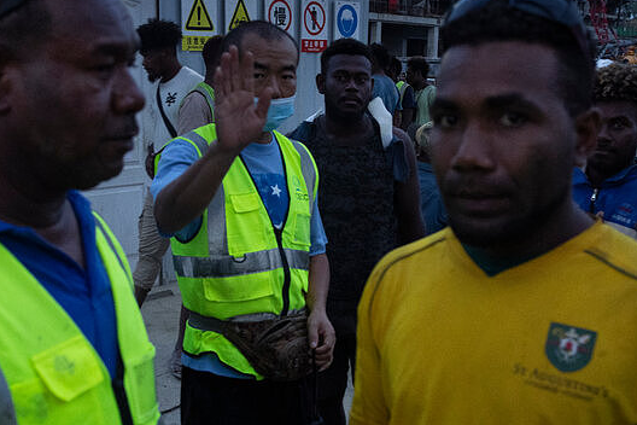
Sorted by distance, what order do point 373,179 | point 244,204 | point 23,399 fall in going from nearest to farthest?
point 23,399, point 244,204, point 373,179

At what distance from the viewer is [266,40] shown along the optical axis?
2.98 m

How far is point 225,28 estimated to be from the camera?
7262 mm

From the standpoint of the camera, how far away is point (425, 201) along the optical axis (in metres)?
4.76

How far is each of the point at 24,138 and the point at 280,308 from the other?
61.2 inches

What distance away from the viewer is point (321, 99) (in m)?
8.35

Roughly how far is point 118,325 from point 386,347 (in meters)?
0.55

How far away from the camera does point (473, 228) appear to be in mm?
1401

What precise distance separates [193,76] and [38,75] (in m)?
4.69

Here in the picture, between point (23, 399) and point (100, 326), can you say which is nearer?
point (23, 399)

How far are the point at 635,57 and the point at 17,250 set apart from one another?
2838 centimetres

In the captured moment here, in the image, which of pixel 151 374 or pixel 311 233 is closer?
pixel 151 374

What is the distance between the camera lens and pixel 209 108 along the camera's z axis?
5073mm

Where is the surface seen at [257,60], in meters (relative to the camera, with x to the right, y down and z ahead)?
(-0.24, -0.60, 2.99)

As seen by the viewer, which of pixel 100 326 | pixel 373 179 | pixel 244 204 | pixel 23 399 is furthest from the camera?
pixel 373 179

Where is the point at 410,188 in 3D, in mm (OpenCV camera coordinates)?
(488, -122, 3945)

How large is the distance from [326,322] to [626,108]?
1930 mm

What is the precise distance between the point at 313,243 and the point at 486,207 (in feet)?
5.90

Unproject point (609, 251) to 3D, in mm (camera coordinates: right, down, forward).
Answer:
(542, 74, 1384)

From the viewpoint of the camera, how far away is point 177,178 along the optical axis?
2.68 meters

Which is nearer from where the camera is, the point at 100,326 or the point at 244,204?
the point at 100,326

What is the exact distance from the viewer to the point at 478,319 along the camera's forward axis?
1.39 metres

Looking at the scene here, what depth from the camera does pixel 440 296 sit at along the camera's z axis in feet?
4.83
